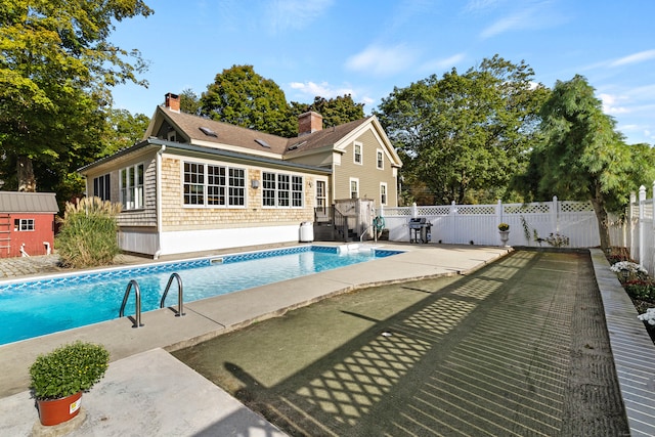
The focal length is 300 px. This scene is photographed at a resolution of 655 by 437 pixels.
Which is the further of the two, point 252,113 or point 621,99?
point 252,113

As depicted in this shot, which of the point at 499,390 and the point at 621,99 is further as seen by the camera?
the point at 621,99

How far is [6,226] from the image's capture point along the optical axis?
34.9ft

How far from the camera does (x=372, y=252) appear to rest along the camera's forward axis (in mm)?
11875

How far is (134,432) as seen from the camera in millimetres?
1803

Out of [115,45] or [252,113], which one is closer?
[115,45]

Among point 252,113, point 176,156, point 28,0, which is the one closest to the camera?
point 176,156

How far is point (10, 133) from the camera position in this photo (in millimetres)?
14922

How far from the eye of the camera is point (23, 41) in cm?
1208

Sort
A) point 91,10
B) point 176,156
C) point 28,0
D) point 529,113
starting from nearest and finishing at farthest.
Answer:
point 176,156 < point 28,0 < point 91,10 < point 529,113

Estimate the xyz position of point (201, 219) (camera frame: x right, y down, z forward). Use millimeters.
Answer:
(-4522, 37, 10844)

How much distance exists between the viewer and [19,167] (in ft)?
52.0

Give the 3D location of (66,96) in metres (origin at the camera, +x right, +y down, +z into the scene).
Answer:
(-13.01, -6.06, 15.09)

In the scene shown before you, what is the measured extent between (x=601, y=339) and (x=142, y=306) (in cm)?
668

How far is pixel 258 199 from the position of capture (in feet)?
41.3

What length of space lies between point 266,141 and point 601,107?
626 inches

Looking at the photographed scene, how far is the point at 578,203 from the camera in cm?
1076

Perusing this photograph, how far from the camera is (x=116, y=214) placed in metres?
9.02

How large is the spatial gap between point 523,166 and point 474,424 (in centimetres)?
2335

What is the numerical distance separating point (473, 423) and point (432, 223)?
41.9ft

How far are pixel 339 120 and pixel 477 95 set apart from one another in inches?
568

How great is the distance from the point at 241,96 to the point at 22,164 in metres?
18.7

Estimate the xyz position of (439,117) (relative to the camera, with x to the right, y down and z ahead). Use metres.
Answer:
(7.82, -7.07, 21.16)
